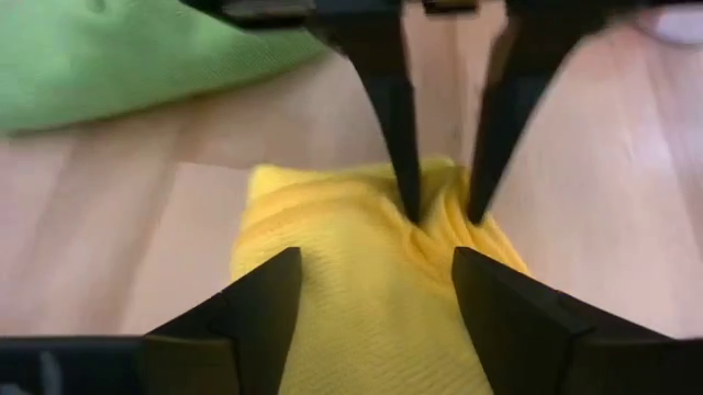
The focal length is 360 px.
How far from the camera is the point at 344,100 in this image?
0.19 metres

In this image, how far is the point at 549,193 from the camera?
0.562 feet

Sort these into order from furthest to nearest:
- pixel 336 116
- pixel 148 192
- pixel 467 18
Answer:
1. pixel 467 18
2. pixel 336 116
3. pixel 148 192

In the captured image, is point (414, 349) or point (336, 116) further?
point (336, 116)

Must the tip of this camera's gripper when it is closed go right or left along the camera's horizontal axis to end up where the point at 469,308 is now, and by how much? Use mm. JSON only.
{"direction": "right", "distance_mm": 22}

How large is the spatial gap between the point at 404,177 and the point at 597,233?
100mm

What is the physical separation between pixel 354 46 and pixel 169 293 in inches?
4.71

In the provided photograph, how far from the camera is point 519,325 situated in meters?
0.07

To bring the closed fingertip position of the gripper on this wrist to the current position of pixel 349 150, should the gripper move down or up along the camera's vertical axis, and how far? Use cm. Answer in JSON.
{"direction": "up", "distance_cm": 4.3}

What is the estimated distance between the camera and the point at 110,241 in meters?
0.15

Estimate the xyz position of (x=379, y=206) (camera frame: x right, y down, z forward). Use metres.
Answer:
(0.012, 0.003, 0.143)

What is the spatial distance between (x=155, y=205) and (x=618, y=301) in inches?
8.18

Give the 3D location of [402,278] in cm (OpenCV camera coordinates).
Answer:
(2.0, 2.9, 13.3)

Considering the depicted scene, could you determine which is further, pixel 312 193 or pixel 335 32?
pixel 312 193

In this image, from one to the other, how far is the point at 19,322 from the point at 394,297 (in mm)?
146

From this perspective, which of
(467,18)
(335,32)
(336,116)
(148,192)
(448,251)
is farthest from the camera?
(467,18)

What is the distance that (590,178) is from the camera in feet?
0.58

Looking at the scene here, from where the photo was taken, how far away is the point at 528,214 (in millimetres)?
166

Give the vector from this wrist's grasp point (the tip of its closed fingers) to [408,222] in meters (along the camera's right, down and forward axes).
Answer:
(0.013, -0.010, 0.034)

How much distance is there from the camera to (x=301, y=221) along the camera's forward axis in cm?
13.4

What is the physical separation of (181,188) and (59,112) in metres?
0.06

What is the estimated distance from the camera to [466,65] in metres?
0.20

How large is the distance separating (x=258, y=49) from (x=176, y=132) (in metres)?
0.06

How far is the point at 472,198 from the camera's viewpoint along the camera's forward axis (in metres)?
0.14

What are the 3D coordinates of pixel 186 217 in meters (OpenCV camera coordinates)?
(-0.073, 0.008, 0.158)

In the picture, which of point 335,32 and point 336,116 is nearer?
point 335,32

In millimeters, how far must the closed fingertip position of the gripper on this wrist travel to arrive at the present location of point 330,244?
29
